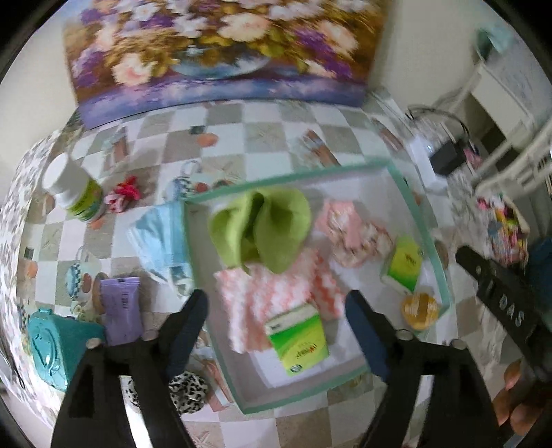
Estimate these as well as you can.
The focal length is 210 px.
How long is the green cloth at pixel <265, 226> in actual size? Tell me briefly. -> It measures roughly 108 mm.
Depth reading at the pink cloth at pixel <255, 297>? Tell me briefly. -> Roughly 179 mm from the viewpoint.
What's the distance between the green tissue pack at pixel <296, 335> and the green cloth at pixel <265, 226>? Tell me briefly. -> Straight line: 98 mm.
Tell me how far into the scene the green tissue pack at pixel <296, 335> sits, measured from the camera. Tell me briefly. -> It's roughly 163 mm from the lens.
